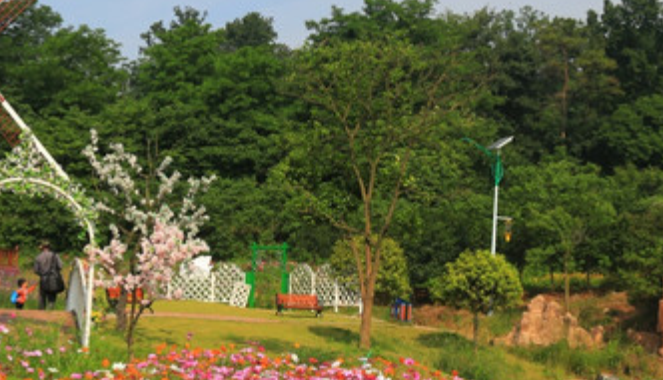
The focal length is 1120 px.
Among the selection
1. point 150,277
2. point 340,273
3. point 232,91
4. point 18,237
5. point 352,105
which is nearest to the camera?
point 150,277

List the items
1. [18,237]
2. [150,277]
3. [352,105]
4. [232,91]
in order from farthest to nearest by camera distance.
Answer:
[232,91], [18,237], [352,105], [150,277]

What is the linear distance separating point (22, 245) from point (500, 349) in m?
26.3

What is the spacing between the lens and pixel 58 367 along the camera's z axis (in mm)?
12917

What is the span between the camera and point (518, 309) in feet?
134

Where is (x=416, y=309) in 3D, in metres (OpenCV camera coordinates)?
(3.12, 4.36, 41.40)

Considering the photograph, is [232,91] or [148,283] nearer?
[148,283]

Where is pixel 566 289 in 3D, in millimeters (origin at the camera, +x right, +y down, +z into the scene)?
(8706, 3665, 41839)

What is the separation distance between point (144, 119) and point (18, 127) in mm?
17635

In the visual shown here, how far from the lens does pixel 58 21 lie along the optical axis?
2792 inches

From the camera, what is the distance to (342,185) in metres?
28.4

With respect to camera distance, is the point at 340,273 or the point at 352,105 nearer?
the point at 352,105

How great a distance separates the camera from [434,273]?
42.8 metres

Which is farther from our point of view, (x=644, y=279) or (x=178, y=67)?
(x=178, y=67)

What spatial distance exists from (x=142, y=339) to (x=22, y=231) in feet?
87.0

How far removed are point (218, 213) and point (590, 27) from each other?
3613 centimetres

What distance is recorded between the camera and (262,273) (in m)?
40.9

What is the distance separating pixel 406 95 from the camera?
88.7 feet

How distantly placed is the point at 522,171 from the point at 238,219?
15.4 m

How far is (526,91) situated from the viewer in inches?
2729

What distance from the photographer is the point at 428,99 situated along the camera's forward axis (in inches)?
1048

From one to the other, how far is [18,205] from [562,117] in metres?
33.9

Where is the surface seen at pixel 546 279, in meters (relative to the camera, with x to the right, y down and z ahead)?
(8.84, 3.66, 46.43)
